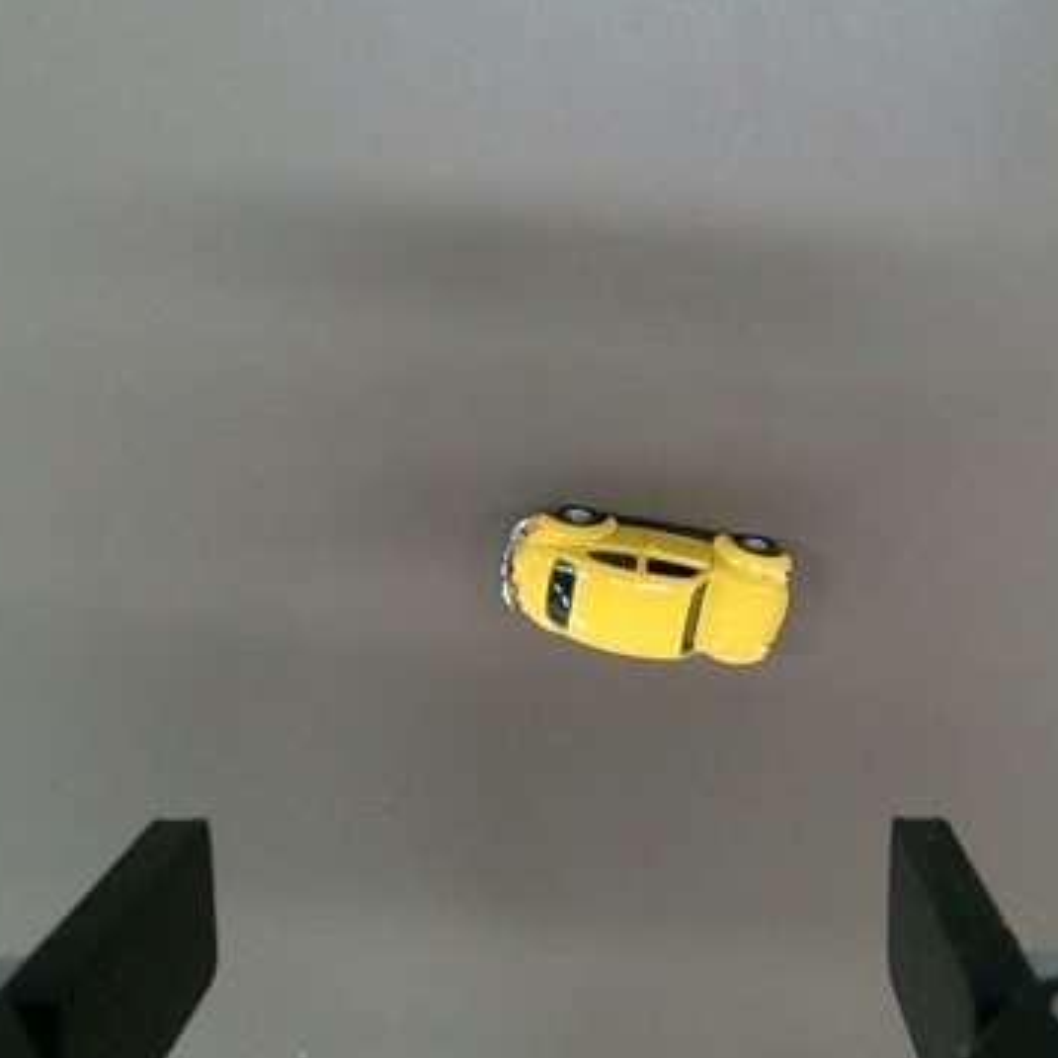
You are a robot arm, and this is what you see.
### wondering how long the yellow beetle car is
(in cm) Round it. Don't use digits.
eleven centimetres

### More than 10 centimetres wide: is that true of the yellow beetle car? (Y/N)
N

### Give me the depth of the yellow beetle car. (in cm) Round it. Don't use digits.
forty-one centimetres

